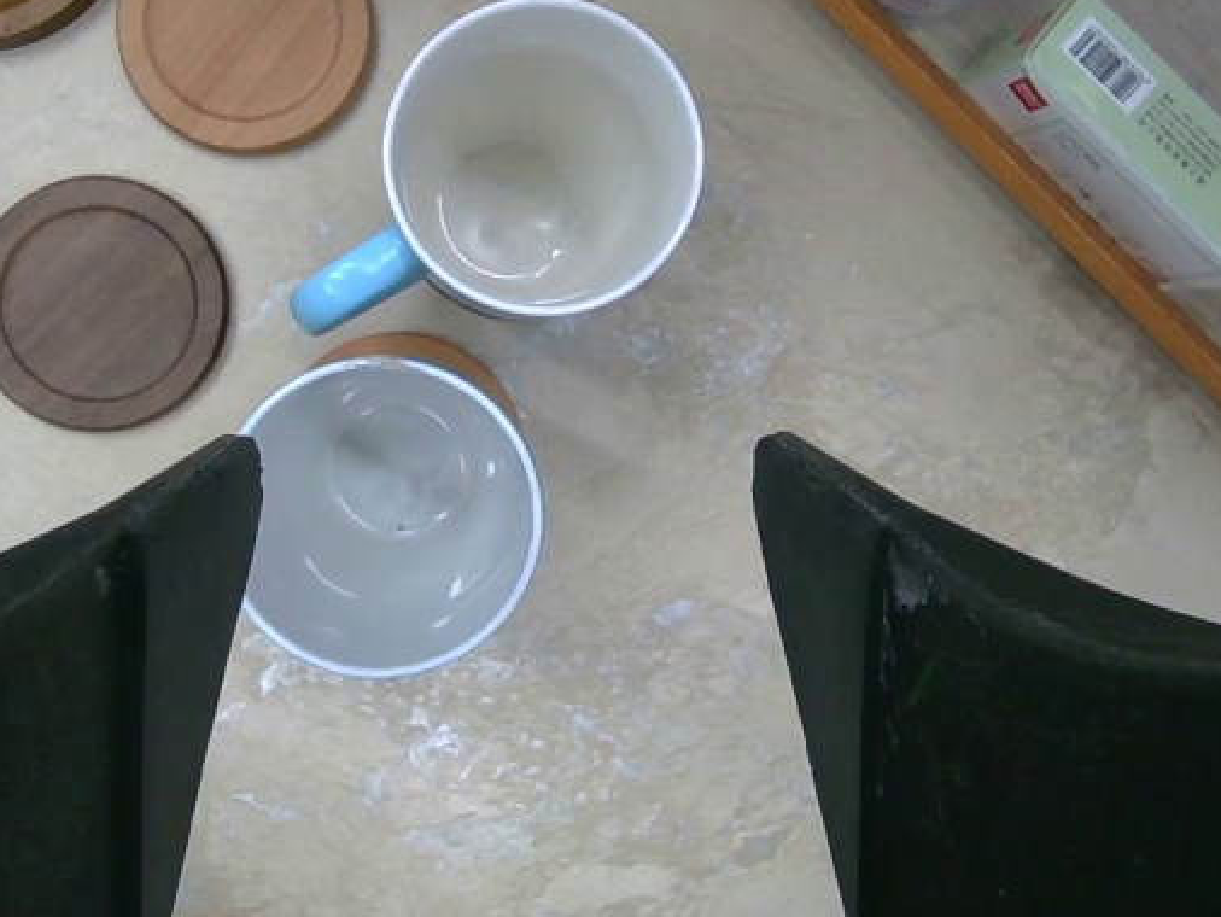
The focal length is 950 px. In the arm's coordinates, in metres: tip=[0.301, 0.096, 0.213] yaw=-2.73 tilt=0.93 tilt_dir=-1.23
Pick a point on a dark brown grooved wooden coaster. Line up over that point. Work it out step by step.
Dark brown grooved wooden coaster: pixel (97, 290)
Spot straight below the gripper: (475, 422)
Offset right in the picture: about -0.129 m
Offset up in the picture: about 0.043 m
Picture right, in the arm's axes = (cos(yaw), sin(yaw)) = (cos(-2.73), sin(-2.73)) = (-0.916, -0.400)
Picture up, in the arm's axes = (-sin(yaw), cos(yaw)) = (0.400, -0.916)
Move = offset right * picture right + offset up * picture up = -0.129 * (-0.916, -0.400) + 0.043 * (0.400, -0.916) = (0.135, 0.012) m
Goal = tip + move = (0.301, 0.096) + (0.135, 0.012) = (0.436, 0.108) m
Length of the move = sqrt(0.135^2 + 0.012^2) = 0.136 m
Lined up before moving (within 0.02 m)? 0.136 >= 0.02, so no
